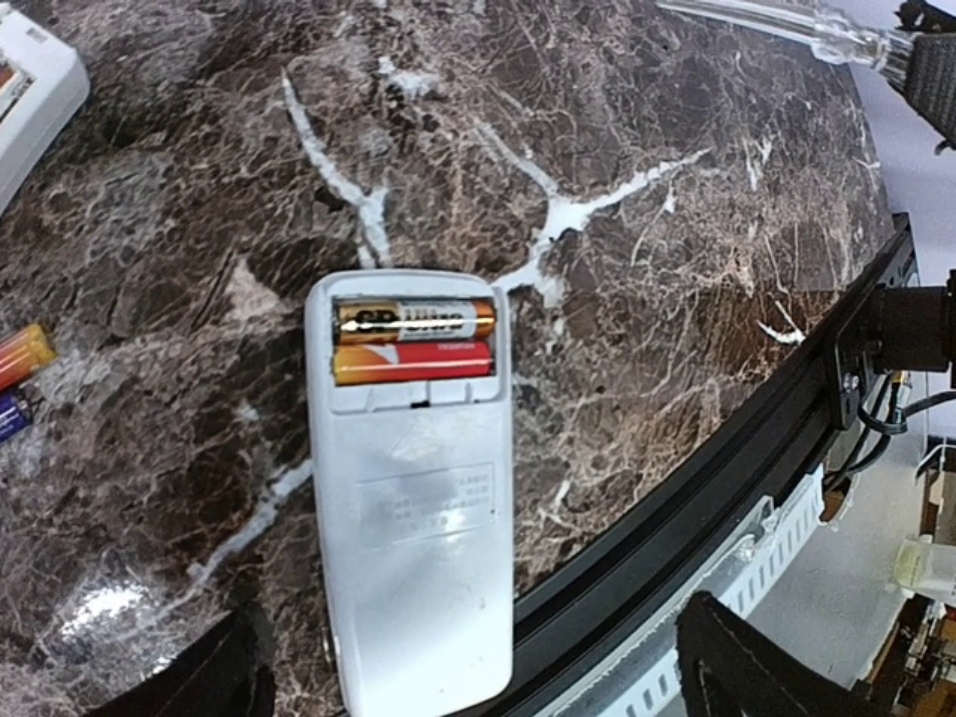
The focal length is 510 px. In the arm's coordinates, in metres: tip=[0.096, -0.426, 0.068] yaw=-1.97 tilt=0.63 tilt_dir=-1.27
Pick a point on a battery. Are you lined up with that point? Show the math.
Battery: at (459, 359)
Where the gripper would land if it went straight down: (406, 567)
Error right in the image ≈ 0.018 m
Error up in the image ≈ 0.053 m
Image right, in the arm's axes = (cos(yaw), sin(yaw)) = (cos(-1.97), sin(-1.97)) = (-0.389, -0.921)
Image up, in the arm's axes = (-sin(yaw), cos(yaw)) = (0.921, -0.389)
Move = error right · image right + error up · image up = 0.018 · (-0.389, -0.921) + 0.053 · (0.921, -0.389) = (0.042, -0.037) m
New position = tip + move = (0.096, -0.426) + (0.042, -0.037) = (0.138, -0.463) m
Length of the move = √(0.042² + (-0.037)²) = 0.056 m
Lined up (within 0.02 m)? 0.056 ≥ 0.02, so no
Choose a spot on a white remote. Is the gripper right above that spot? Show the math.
White remote: at (407, 347)
Where the gripper would land if it went straight down: (406, 567)
Error right in the image ≈ 0.003 m
Error up in the image ≈ 0.057 m
Image right, in the arm's axes = (cos(yaw), sin(yaw)) = (cos(-1.97), sin(-1.97)) = (-0.389, -0.921)
Image up, in the arm's axes = (-sin(yaw), cos(yaw)) = (0.921, -0.389)
Move = error right · image right + error up · image up = 0.003 · (-0.389, -0.921) + 0.057 · (0.921, -0.389) = (0.051, -0.025) m
New position = tip + move = (0.096, -0.426) + (0.051, -0.025) = (0.147, -0.451) m
Length of the move = √(0.051² + (-0.025)²) = 0.057 m
Lined up (within 0.02 m)? 0.057 ≥ 0.02, so no
